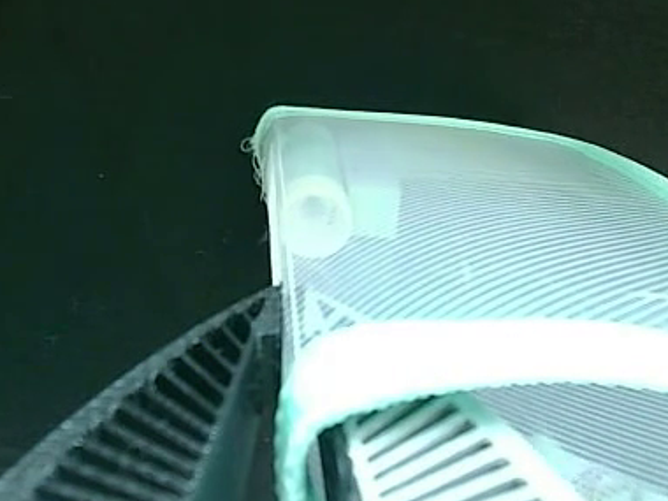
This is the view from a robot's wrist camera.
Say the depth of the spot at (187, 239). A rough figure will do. ~273 millimetres.
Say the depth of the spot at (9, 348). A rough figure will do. ~263 millimetres.
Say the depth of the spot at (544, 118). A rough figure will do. ~293 millimetres.
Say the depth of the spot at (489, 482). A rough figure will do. ~92 millimetres.
